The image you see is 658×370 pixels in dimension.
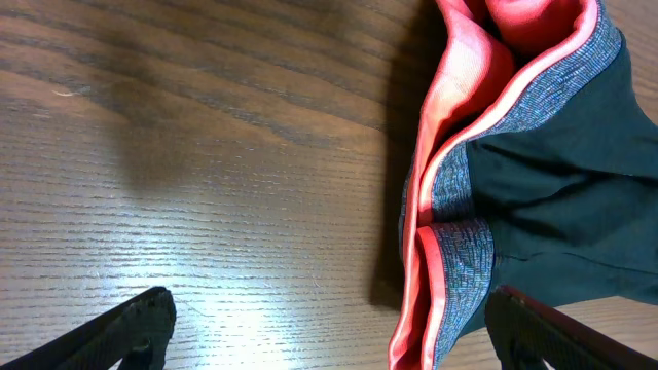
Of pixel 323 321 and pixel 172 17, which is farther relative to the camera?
pixel 323 321

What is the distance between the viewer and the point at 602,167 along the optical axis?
0.817 ft

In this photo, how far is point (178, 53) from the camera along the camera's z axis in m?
0.153

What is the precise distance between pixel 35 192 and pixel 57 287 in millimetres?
45

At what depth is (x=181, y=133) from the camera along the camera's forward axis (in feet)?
0.522

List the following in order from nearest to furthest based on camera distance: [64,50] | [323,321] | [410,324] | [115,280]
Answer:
[64,50]
[115,280]
[410,324]
[323,321]

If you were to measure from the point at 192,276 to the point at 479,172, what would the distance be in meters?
0.186

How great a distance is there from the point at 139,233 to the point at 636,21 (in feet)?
1.256

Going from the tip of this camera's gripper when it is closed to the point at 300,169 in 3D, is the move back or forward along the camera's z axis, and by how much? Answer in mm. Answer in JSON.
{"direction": "forward", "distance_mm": 89}

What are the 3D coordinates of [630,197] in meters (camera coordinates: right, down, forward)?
(0.239, 0.009, 0.264)

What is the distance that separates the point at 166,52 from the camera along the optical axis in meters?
0.151

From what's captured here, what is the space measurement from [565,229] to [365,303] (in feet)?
0.523

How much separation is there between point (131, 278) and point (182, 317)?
0.033 m

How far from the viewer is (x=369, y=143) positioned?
0.197m

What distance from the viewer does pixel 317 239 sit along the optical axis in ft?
0.641

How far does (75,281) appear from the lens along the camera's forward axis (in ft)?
0.505

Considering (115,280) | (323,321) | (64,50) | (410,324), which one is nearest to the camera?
(64,50)

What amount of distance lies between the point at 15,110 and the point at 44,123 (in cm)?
1.0

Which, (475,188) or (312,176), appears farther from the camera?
(475,188)

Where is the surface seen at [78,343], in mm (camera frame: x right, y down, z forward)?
(-47, 30, 62)

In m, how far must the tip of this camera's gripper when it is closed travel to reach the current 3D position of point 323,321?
0.123

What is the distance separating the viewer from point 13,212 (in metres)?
0.141

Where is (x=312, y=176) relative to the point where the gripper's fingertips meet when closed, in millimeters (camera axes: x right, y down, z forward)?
(-10, -39, 92)

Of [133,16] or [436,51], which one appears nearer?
[133,16]

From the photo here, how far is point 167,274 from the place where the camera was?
16.9cm

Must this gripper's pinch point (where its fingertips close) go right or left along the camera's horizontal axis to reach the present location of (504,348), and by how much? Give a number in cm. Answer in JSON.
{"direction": "right", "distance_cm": 4.7}

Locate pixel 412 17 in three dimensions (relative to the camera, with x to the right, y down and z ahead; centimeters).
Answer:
(4.7, -9.7, 19.3)
